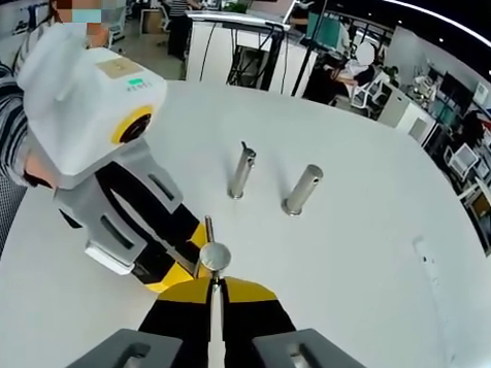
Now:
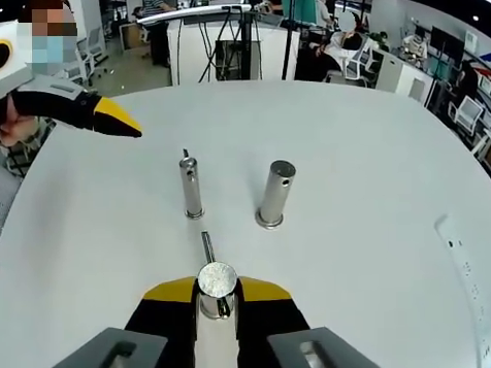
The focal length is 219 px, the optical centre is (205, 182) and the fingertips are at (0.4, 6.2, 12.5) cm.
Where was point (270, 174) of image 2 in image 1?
[305, 173]
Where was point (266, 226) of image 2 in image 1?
[290, 213]
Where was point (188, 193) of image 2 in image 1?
[239, 176]
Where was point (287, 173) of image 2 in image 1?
[317, 175]
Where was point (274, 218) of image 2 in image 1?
[296, 208]
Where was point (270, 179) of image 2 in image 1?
[303, 177]
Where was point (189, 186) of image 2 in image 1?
[242, 171]
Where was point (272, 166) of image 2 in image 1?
[308, 167]
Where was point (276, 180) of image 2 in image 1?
[309, 178]
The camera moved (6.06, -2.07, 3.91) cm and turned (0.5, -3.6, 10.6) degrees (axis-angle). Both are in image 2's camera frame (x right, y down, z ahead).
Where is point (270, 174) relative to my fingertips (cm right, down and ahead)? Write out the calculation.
In image 1: (305, 173)
Lens distortion: too large to triangulate
Depth by eye ≈ 15.9 cm
Right of the camera ≈ 4.9 cm
Down from the camera ≈ -0.6 cm
Offset = (right, down, depth) − fingertips = (4.9, -0.6, 15.9) − (0.4, 6.2, 12.5) = (4.5, -6.8, 3.4) cm
Would the fingertips close on that exact spot? no
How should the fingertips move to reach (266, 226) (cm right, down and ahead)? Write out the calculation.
In image 1: (290, 213)
Lens distortion: too large to triangulate
Depth by eye ≈ 19.1 cm
Right of the camera ≈ 5.6 cm
Down from the camera ≈ 4.0 cm
Offset = (right, down, depth) − fingertips = (5.6, 4.0, 19.1) − (0.4, 6.2, 12.5) = (5.2, -2.2, 6.6) cm
Would the fingertips close on that exact spot? no
